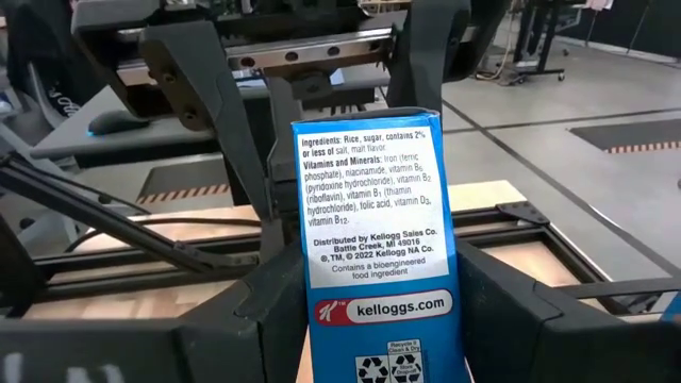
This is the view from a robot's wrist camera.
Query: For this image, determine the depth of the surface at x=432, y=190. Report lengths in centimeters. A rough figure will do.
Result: 10 centimeters.
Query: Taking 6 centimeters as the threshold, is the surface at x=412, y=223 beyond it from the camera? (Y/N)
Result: Y.
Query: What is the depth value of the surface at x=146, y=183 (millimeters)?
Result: 2297 millimeters.
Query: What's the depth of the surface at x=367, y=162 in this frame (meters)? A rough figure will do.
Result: 0.10 meters.
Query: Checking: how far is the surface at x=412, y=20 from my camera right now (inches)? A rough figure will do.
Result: 6 inches.
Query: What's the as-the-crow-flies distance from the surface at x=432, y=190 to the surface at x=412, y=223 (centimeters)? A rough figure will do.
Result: 1 centimeter.
